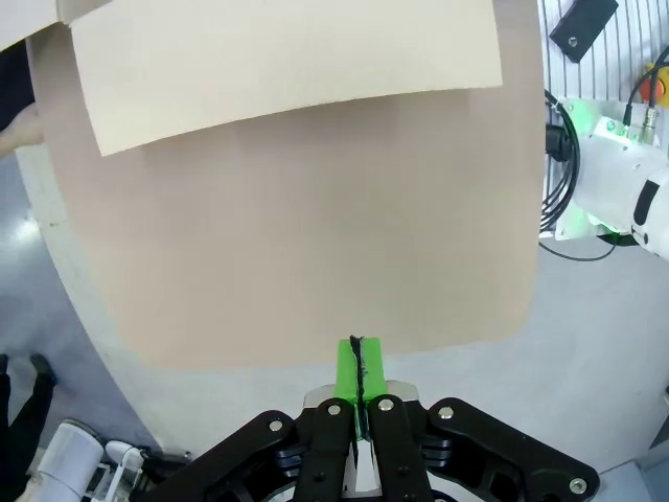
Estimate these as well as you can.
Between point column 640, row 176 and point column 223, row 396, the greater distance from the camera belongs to point column 223, row 396.
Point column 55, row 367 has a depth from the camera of 1.83 metres.
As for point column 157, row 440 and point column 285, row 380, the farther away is point column 157, row 440.
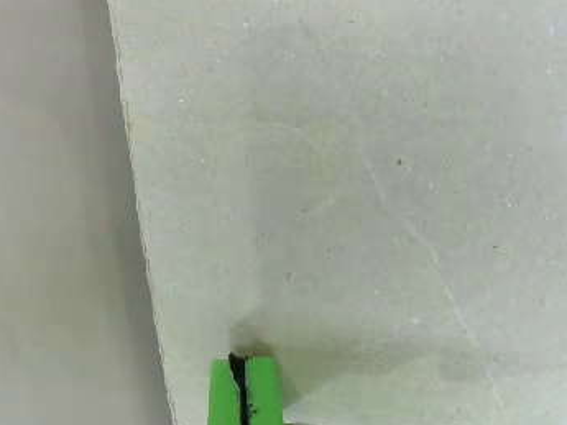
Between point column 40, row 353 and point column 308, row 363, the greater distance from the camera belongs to point column 40, row 353.
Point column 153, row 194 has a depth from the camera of 0.14 metres.
